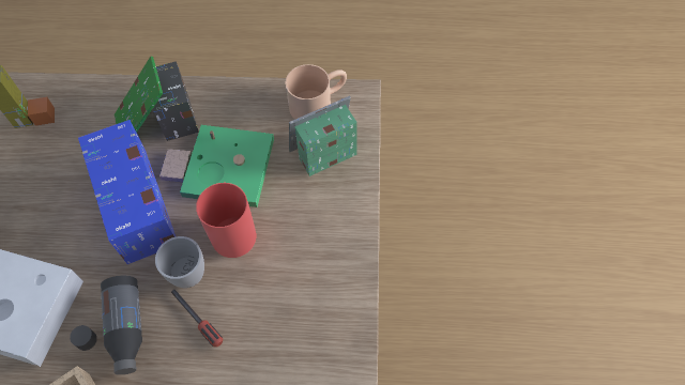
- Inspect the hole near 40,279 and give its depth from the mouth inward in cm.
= 0.7
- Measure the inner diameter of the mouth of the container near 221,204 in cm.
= 7.2
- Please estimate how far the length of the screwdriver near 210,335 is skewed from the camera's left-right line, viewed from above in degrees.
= 46
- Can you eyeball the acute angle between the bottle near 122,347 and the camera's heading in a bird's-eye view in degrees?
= 12
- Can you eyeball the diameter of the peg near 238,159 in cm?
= 1.9
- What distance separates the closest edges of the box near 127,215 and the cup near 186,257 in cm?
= 1.7
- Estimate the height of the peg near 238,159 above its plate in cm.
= 0.6
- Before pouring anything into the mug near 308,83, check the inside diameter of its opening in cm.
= 7.2
